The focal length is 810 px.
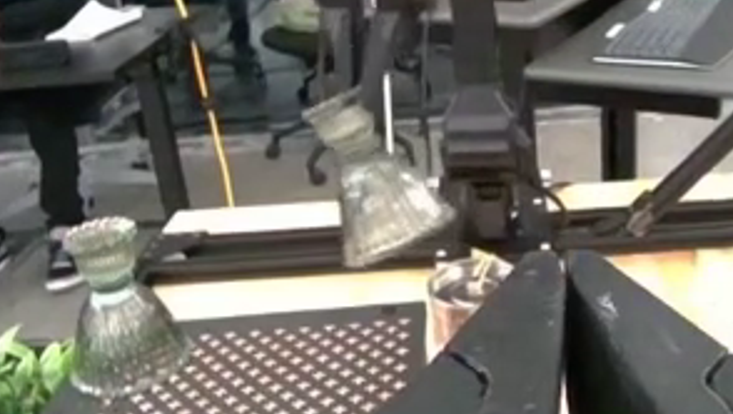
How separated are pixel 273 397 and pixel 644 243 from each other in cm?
47.7

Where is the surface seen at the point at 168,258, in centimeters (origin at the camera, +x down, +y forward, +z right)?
(5.4, 93.0, -21.3)

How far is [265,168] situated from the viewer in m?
3.112

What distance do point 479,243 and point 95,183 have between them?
2.556 meters

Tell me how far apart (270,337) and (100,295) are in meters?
0.106

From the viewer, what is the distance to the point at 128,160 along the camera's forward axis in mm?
3256

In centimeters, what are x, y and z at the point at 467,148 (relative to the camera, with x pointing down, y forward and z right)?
(-5.4, 73.2, 9.3)

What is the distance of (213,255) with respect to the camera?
923 mm

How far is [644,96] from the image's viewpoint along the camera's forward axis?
1013 millimetres

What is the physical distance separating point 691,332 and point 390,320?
46.3 centimetres

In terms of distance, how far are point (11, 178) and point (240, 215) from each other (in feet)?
8.889

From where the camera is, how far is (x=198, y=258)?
0.922m

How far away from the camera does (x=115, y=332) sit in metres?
0.499

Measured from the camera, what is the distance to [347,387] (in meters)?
0.477

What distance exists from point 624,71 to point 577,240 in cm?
33.9

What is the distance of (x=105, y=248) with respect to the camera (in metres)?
0.471

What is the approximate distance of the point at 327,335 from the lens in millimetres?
532

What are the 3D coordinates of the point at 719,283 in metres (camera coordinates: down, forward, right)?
(0.074, 0.746, 0.339)
